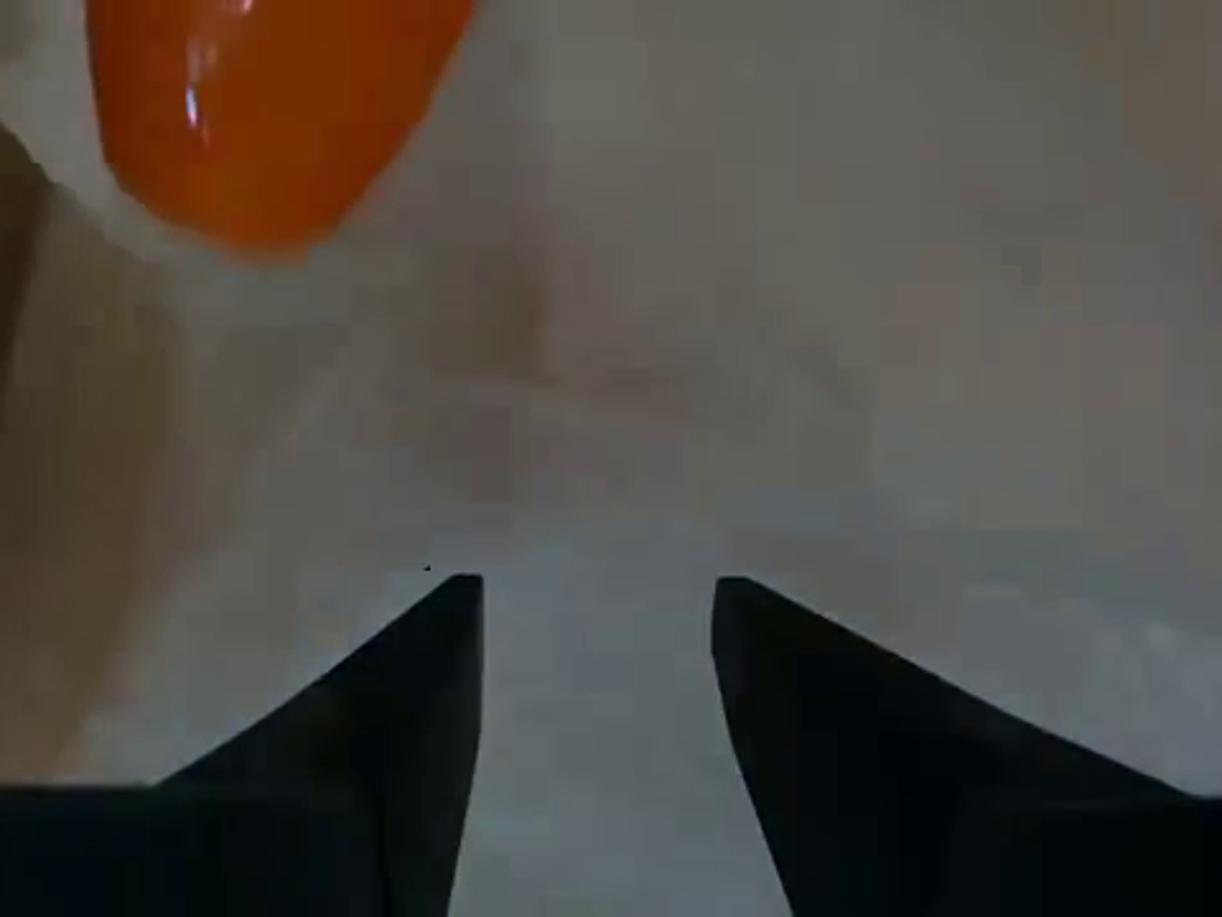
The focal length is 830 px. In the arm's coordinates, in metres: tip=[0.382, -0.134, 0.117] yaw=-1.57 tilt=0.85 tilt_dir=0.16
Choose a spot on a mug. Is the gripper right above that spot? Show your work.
Mug: pixel (271, 103)
Going straight down, the gripper lands at: (636, 741)
Gap right in the picture: about -0.074 m
Gap up in the picture: about 0.135 m
Picture right, in the arm's axes = (cos(yaw), sin(yaw)) = (cos(-1.57), sin(-1.57)) = (0.001, -1.000)
Picture up, in the arm's axes = (-sin(yaw), cos(yaw)) = (1.000, 0.001)
Move = gap right * picture right + gap up * picture up = -0.074 * (0.001, -1.000) + 0.135 * (1.000, 0.001) = (0.135, 0.074) m
New position = tip + move = (0.382, -0.134) + (0.135, 0.074) = (0.517, -0.060) m
Length of the move = sqrt(0.135^2 + 0.074^2) = 0.154 m
Lined up (within 0.02 m)? 0.154 >= 0.02, so no
